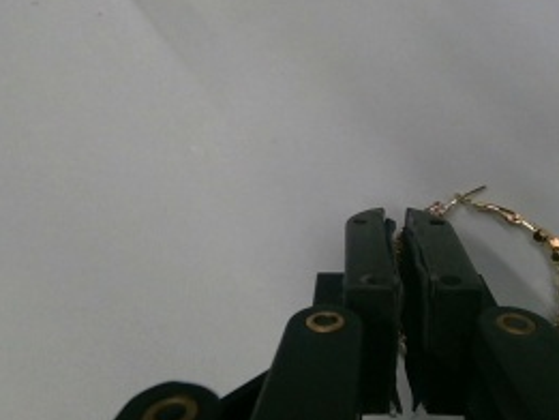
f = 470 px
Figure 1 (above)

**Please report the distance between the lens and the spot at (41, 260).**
13.1 cm

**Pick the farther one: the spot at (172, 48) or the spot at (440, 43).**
The spot at (172, 48)

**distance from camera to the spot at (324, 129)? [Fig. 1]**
12.1 cm

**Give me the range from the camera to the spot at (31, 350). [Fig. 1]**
12.5 cm

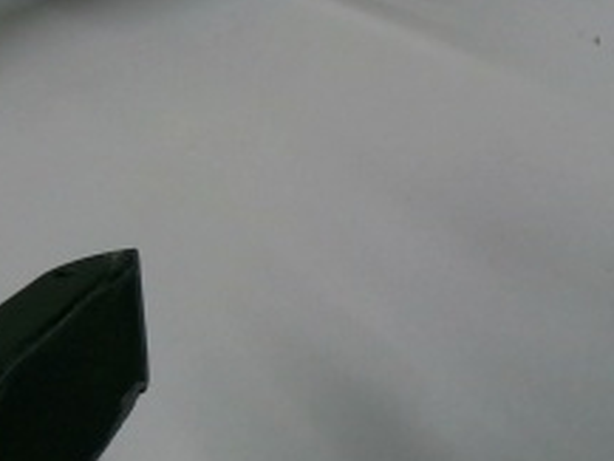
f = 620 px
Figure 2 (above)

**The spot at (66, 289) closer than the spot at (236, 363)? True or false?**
True

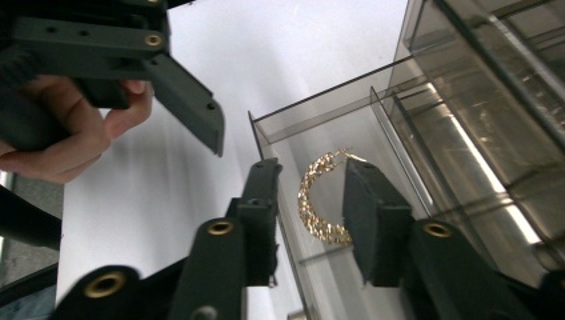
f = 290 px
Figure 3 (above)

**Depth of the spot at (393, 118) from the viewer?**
18.3 cm

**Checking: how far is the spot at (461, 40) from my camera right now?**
10.2 cm

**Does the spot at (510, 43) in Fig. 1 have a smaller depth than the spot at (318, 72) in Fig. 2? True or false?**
True

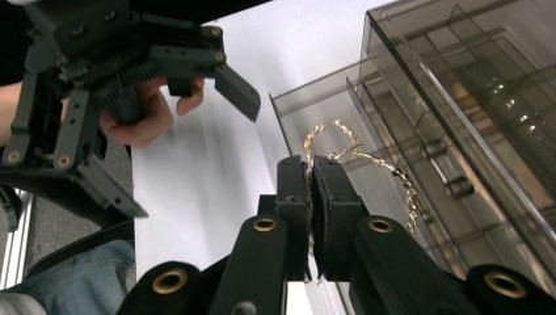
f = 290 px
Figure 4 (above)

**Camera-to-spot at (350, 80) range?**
24.9 cm

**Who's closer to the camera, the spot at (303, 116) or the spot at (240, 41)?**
The spot at (303, 116)

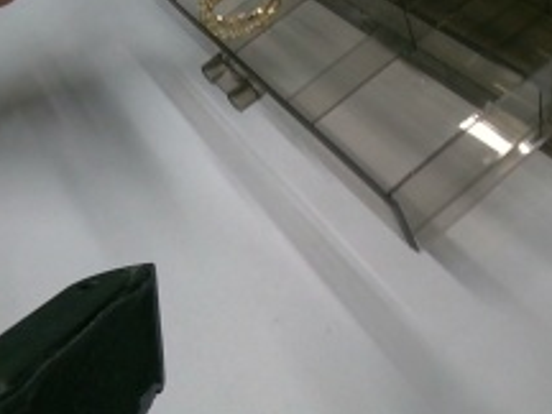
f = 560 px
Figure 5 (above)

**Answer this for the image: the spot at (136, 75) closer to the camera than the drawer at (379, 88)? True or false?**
False

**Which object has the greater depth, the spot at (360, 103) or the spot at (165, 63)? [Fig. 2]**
The spot at (165, 63)

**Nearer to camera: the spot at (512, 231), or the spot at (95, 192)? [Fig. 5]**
The spot at (512, 231)

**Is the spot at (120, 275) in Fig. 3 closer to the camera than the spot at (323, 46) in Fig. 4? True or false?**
True

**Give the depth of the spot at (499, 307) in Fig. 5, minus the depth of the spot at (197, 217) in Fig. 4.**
-8.2 cm

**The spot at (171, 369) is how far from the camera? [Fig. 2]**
17.9 cm

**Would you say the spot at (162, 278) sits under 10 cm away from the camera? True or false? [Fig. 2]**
False

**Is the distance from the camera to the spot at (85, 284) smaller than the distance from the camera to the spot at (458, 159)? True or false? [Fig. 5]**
True

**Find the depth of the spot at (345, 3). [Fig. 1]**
12.9 cm

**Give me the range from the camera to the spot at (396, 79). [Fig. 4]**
19.0 cm

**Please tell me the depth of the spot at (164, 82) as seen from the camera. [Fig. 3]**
10.8 cm

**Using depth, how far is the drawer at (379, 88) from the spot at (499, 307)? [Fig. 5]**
13.3 cm

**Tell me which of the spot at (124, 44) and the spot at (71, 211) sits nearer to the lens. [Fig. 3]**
The spot at (124, 44)

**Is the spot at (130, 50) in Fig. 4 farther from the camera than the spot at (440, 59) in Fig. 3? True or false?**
True

